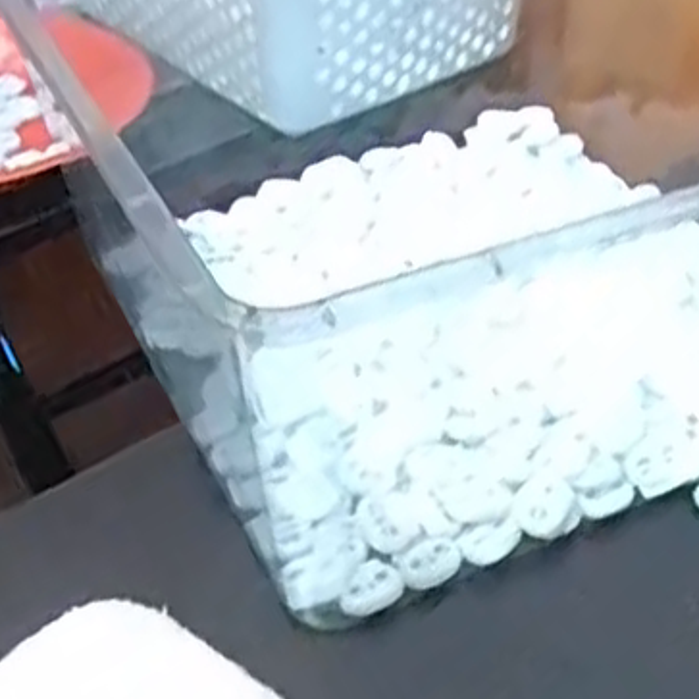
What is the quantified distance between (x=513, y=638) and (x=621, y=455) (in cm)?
7.6

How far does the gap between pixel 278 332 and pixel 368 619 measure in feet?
0.47

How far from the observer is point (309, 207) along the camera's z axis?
0.55 metres

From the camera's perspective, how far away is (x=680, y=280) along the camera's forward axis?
19.46 inches

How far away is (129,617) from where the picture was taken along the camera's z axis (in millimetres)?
329

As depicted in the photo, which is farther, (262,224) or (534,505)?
(262,224)

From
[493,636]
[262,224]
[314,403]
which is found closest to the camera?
[493,636]

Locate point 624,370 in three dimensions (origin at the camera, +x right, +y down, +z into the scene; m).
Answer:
(0.104, 0.008, 0.446)

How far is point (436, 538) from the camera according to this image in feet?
1.29

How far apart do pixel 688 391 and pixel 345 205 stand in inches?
7.46

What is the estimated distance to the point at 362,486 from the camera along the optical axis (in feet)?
1.32

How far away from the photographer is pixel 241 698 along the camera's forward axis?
319 mm

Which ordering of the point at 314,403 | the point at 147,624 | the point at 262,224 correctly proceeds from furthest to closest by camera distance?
the point at 262,224 > the point at 314,403 > the point at 147,624

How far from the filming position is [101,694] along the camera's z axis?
314 millimetres

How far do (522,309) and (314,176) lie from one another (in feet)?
0.46

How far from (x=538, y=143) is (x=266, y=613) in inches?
12.12

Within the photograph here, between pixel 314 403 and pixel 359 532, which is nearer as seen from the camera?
pixel 359 532

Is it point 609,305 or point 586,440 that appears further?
point 609,305

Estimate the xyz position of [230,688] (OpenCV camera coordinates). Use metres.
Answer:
(-0.032, 0.092, 0.320)

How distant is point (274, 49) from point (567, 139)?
15.7cm

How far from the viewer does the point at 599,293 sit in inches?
18.96

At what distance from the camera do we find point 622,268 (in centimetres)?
49.4

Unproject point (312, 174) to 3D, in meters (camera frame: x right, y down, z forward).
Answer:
(-0.018, -0.084, 0.566)
